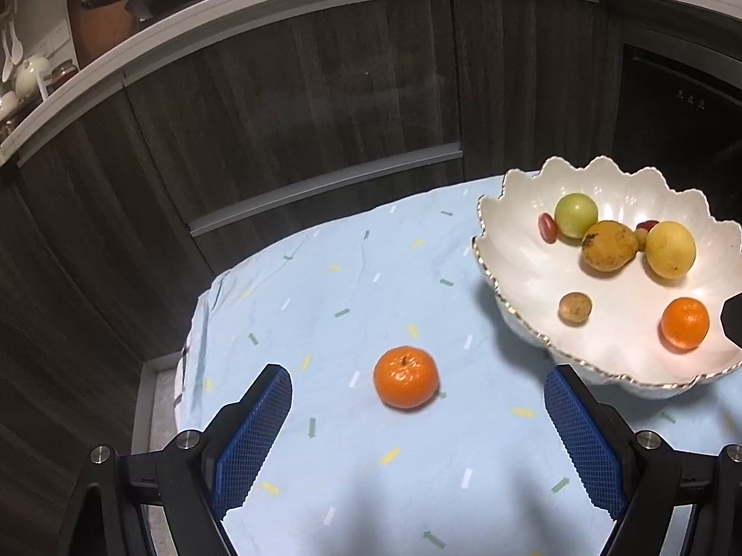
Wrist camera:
Q1. Is the mandarin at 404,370 narrow enough to be grasped by fingers that can open only to 7 centimeters? Answer in JSON.
A1. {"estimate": true}

Q2. If the robot picked up the pale blue cloth at 341,506, would it need to carry it left or right to reach the scalloped white bowl at 619,347? Answer in JSON.
A2. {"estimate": "right"}

Q3. To reach the green round fruit at 575,211, which way would the pale blue cloth at 341,506 need to slide across the image, right or left? Answer in JSON.
A3. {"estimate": "right"}

Q4. To get the scalloped white bowl at 619,347 over to the mandarin, would it have to go right or left in the image? Answer in JSON.
A4. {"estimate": "left"}

Q5. in terms of distance from the camera, is the pale blue cloth at 341,506 farther or closer than the green round fruit at 575,211? Answer in JSON.
A5. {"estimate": "closer"}

Q6. In this photo, which way must the mandarin travel vertically to reach the green round fruit at 575,211: up or down? Answer in JSON.
A6. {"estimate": "up"}

